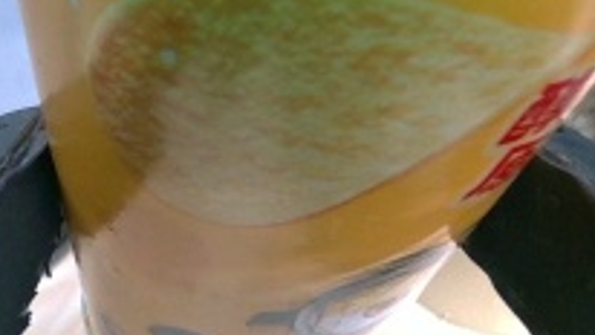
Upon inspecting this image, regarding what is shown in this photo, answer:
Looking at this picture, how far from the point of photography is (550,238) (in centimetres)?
8.8

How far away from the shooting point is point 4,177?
74 millimetres

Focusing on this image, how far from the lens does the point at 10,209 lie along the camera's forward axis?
0.245ft

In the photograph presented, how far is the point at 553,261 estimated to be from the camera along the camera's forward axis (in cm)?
8.8

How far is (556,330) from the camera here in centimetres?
8.9

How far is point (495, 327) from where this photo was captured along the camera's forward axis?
1.109ft

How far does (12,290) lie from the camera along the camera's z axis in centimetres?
7.7

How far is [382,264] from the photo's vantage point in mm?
72
